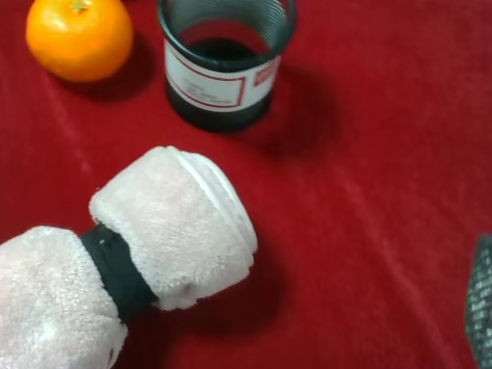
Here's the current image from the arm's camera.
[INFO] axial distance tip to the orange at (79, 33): 326 millimetres
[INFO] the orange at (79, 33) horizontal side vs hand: left
